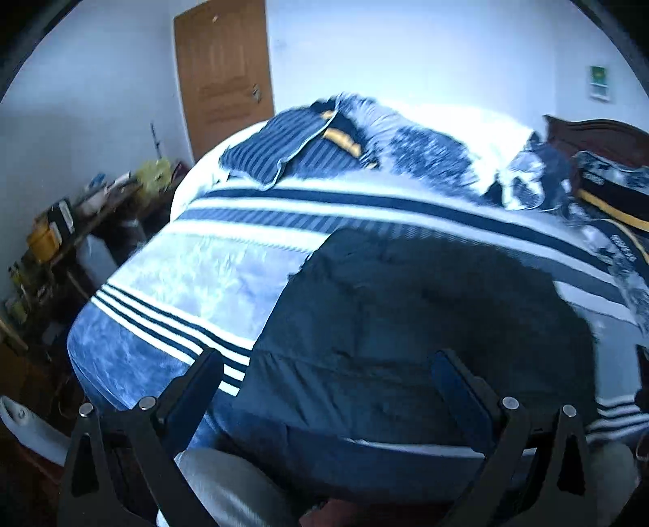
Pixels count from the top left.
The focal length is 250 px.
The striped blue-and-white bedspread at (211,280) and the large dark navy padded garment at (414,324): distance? 0.38 m
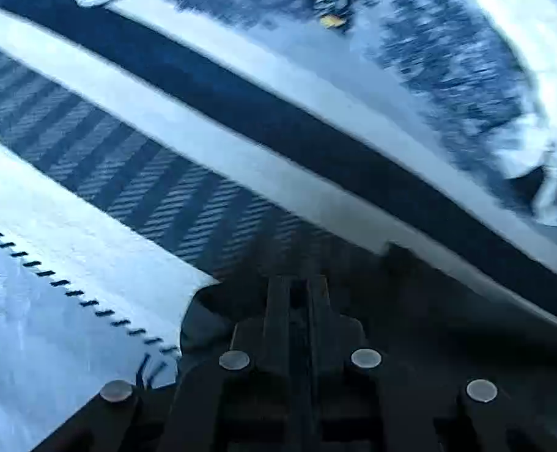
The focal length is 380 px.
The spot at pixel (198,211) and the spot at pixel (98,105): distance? 0.16 m
